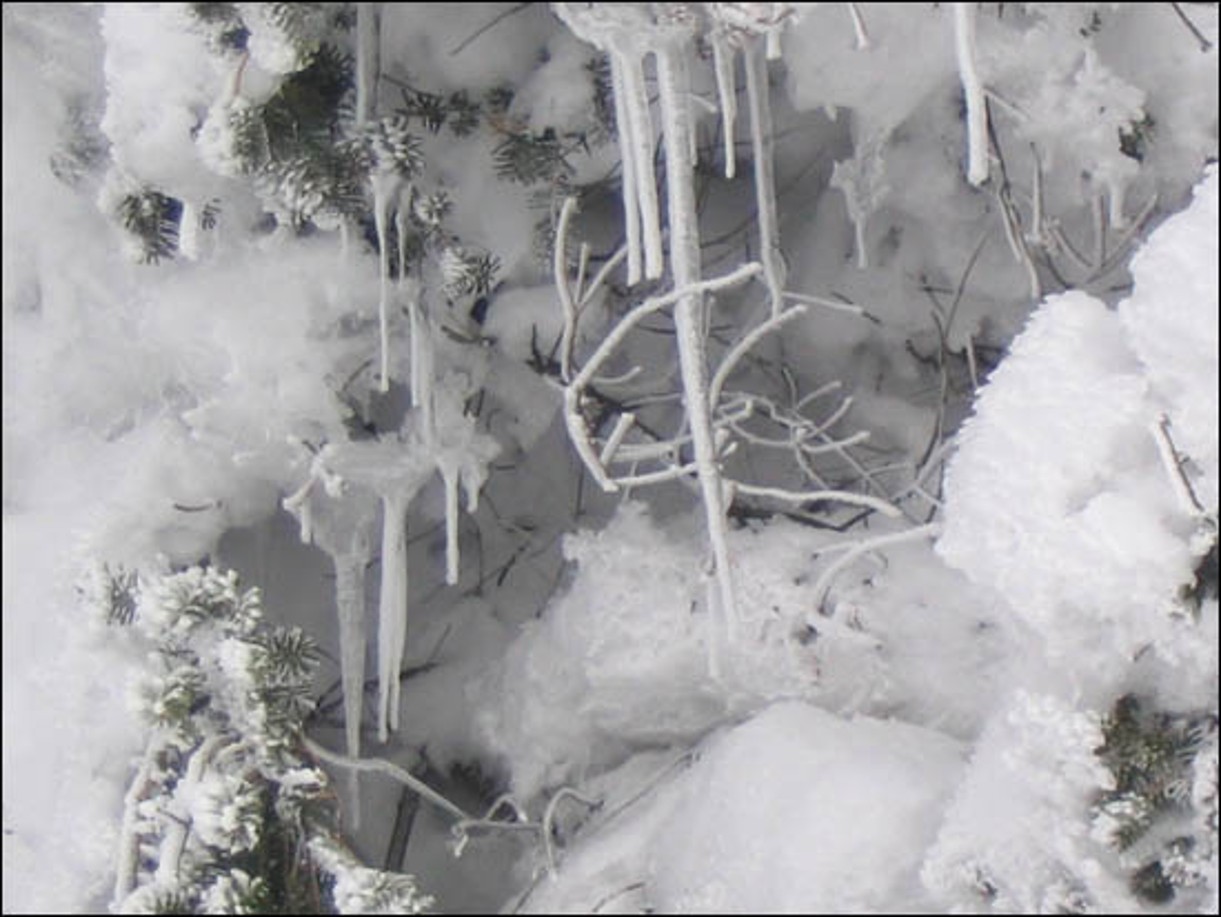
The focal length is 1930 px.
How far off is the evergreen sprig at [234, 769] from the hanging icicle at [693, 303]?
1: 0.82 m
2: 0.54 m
2
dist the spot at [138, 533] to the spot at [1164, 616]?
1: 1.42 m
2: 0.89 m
2
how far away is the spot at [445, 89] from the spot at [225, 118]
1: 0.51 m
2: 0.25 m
2
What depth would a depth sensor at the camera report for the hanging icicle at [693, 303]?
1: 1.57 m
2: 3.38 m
1
